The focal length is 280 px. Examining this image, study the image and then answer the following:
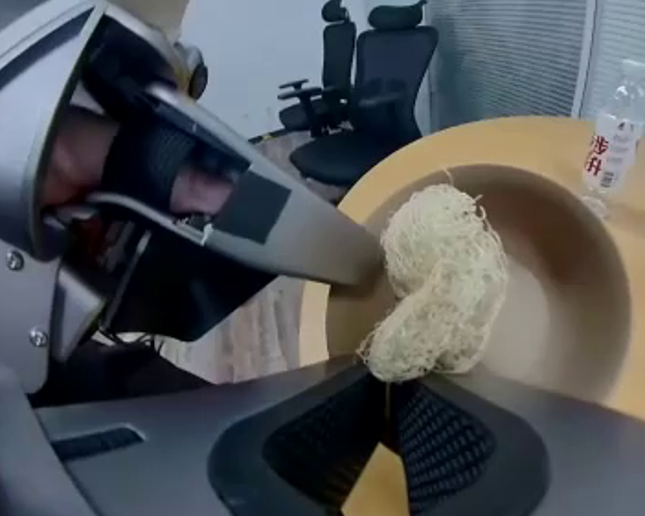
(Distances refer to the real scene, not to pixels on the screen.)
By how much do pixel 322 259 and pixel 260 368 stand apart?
48.41 inches

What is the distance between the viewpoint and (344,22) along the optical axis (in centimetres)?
166.9

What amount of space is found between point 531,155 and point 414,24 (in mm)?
1212

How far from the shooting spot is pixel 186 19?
214.0 cm

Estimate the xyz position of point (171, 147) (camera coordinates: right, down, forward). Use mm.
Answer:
(-42, -28, 70)

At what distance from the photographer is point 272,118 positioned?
2977mm

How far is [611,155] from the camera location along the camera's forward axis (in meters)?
0.212

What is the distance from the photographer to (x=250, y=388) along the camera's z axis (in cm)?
8.3

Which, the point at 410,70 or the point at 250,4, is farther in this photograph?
the point at 250,4

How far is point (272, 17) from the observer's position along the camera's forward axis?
2.240 meters

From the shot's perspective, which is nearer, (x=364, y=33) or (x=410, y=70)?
(x=410, y=70)

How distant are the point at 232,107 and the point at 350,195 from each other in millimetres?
3003

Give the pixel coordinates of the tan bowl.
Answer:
(579, 289)

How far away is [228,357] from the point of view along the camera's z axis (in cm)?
127.8

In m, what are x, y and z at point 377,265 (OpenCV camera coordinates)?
(0.023, 0.003, 0.115)

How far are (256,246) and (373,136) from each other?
147.5cm

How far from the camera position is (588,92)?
0.546 meters

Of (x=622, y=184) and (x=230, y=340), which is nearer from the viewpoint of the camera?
(x=622, y=184)
